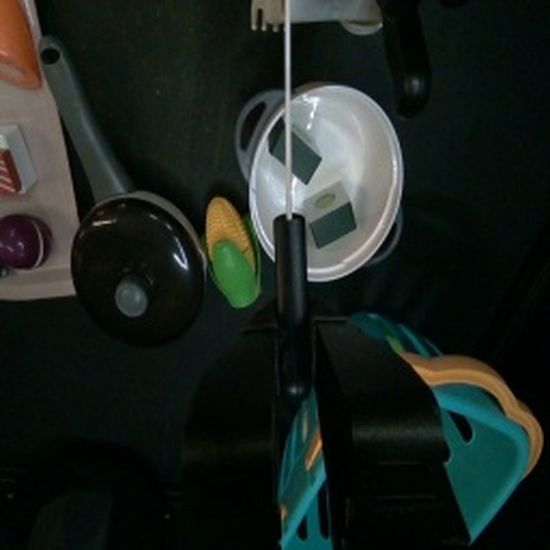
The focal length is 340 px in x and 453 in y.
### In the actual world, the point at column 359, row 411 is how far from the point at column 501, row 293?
The 3D distance between the point at column 359, row 411 and the point at column 501, row 293 comes to 38.4 cm.

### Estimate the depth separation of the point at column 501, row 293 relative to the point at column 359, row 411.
The depth of the point at column 501, row 293 exceeds that of the point at column 359, row 411 by 30.3 cm.

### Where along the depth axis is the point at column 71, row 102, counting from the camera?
The depth of the point at column 71, row 102 is 22.5 cm.

